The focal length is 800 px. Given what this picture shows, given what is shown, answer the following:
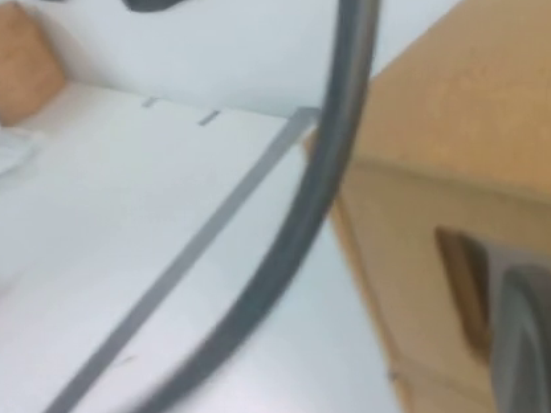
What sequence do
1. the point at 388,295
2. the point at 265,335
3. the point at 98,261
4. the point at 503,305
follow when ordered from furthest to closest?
the point at 98,261 → the point at 265,335 → the point at 388,295 → the point at 503,305

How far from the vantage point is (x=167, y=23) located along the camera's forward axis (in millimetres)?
1061

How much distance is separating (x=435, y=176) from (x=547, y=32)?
0.293ft

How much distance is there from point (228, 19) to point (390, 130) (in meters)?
0.70

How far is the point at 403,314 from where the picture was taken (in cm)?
35.8

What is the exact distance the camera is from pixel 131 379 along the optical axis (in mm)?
699

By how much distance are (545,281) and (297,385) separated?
1.776ft

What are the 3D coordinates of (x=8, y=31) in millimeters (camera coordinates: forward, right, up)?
(1299, -439, 290)

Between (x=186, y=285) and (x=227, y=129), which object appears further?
(x=227, y=129)

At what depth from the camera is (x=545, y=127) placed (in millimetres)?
266

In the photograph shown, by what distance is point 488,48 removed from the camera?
32.3 centimetres

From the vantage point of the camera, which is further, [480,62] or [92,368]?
[92,368]

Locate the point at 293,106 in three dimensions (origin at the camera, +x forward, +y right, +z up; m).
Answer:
(0.983, 0.022, 0.124)

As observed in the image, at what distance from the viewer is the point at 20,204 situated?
1061 mm

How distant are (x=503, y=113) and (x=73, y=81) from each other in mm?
1203

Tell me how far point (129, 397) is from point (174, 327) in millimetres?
81

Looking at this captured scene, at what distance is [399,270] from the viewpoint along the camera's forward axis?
13.21 inches

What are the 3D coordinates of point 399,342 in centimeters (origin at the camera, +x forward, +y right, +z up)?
(38.0, 5.8, -6.3)

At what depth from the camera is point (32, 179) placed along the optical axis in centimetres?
111.6

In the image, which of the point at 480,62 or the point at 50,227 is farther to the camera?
the point at 50,227

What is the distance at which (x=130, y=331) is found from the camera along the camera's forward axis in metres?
0.75

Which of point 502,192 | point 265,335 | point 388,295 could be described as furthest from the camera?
point 265,335

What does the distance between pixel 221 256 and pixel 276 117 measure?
275 millimetres
